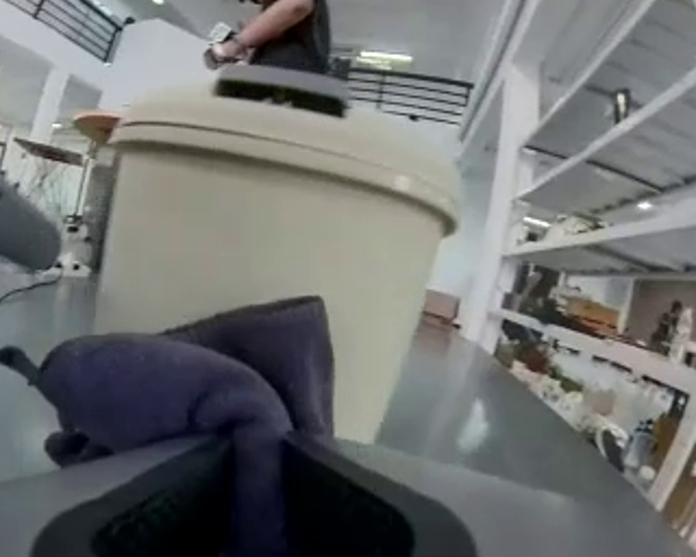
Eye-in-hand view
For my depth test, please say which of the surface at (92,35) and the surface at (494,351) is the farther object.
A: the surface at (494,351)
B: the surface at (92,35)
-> B: the surface at (92,35)
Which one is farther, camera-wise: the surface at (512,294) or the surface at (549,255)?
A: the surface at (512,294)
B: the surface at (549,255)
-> A: the surface at (512,294)
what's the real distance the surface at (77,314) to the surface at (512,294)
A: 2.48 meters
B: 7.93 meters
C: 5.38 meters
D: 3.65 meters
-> A: 2.48 meters
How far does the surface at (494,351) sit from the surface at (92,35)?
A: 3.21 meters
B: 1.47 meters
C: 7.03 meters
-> C: 7.03 meters
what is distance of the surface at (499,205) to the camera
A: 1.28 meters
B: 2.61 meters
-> B: 2.61 meters
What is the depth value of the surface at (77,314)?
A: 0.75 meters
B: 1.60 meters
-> A: 0.75 meters
